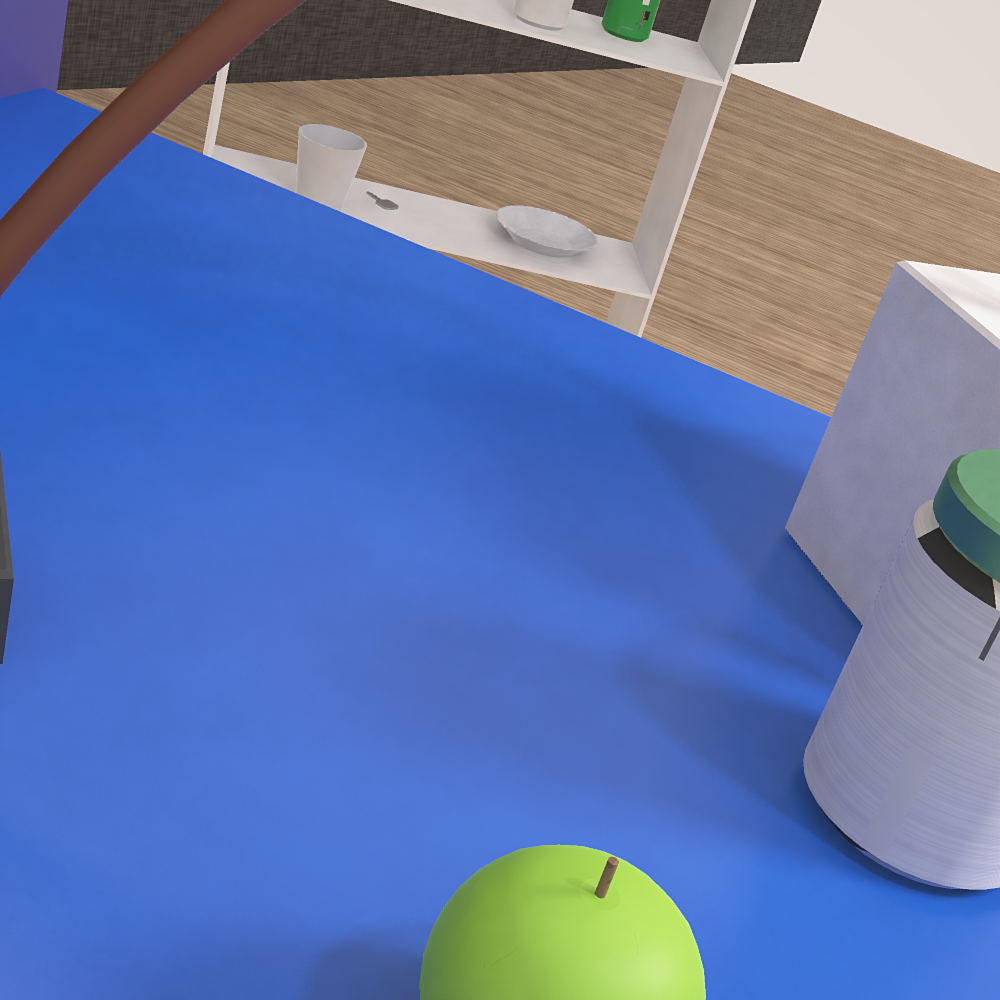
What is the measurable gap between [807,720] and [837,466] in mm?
125

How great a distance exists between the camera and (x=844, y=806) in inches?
18.66

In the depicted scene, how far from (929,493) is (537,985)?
11.70 inches

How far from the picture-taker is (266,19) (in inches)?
16.74

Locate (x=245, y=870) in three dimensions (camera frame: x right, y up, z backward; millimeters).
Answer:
(-66, -96, -405)

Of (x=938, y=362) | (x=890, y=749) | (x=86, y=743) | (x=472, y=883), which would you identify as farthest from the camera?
(x=938, y=362)

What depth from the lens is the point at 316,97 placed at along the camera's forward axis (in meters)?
3.52

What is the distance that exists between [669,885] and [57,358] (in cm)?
32.3

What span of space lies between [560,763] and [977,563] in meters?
0.14

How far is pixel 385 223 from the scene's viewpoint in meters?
2.09

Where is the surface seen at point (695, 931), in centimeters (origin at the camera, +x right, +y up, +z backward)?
(5.4, -11.9, -43.0)

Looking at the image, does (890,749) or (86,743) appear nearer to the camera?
(86,743)

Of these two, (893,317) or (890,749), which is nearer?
(890,749)

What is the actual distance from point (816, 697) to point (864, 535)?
0.08m

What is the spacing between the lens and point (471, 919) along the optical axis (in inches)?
13.48

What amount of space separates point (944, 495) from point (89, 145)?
0.26 meters

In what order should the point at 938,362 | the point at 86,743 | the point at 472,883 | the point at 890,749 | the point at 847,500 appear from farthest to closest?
the point at 847,500
the point at 938,362
the point at 890,749
the point at 86,743
the point at 472,883

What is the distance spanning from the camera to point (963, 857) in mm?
461

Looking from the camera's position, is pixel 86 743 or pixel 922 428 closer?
pixel 86 743

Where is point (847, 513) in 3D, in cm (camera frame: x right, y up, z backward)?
(13.6, -0.5, -60.8)

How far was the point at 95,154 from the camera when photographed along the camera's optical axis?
423 millimetres

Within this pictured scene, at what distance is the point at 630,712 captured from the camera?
51.0cm

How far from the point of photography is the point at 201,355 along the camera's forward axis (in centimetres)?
64.5
